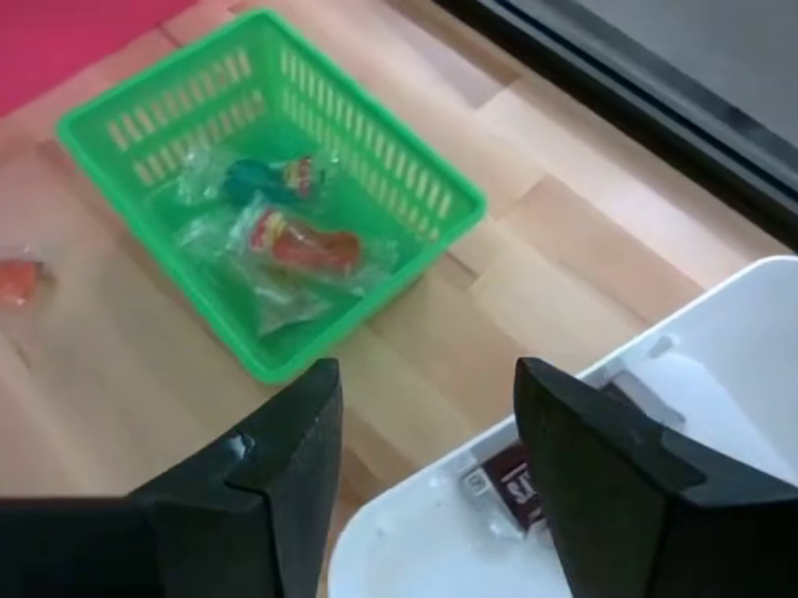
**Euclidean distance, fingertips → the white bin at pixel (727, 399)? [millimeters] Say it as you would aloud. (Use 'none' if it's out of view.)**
One hundred ninety-two millimetres.

